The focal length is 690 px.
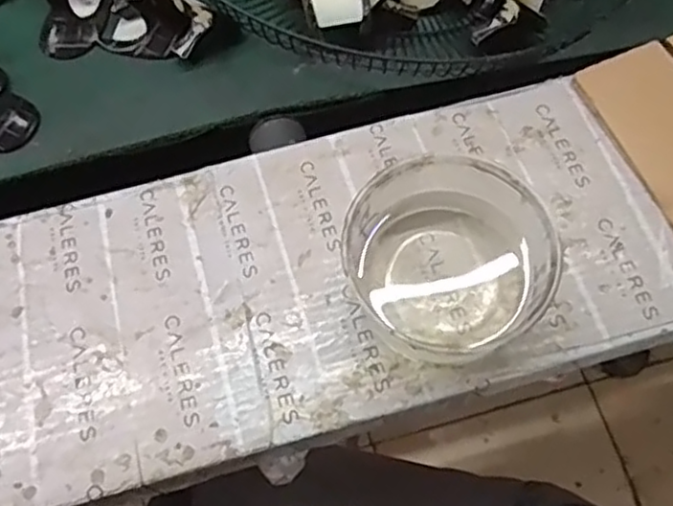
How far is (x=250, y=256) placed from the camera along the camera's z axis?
0.45 m

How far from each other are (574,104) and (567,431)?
0.85m

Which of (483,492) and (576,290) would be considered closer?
(576,290)

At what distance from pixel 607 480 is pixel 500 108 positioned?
0.89m

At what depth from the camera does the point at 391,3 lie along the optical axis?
55.1 cm

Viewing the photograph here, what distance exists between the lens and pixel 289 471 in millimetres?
455

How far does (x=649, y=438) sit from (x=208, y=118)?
1.03 m

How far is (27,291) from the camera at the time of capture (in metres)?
0.45

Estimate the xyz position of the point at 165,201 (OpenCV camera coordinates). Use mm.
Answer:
(-117, -35, 472)

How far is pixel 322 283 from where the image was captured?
0.44 meters

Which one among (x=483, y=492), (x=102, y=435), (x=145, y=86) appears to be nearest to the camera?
(x=102, y=435)

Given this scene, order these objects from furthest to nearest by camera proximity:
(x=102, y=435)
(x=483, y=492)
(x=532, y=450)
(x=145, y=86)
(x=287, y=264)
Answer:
1. (x=532, y=450)
2. (x=483, y=492)
3. (x=145, y=86)
4. (x=287, y=264)
5. (x=102, y=435)

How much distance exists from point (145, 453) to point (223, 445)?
1.75 inches

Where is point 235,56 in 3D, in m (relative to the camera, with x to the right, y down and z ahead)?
(-0.080, -0.155, 0.542)

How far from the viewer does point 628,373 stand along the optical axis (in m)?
1.23

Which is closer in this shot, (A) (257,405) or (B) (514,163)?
(A) (257,405)

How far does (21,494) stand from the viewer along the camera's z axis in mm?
396

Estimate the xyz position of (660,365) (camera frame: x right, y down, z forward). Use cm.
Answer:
(57.3, 19.9, 123.5)

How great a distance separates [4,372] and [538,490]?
42.4 cm

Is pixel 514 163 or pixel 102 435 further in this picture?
pixel 514 163

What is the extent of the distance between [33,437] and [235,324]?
133mm

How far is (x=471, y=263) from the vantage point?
432mm

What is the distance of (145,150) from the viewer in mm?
507
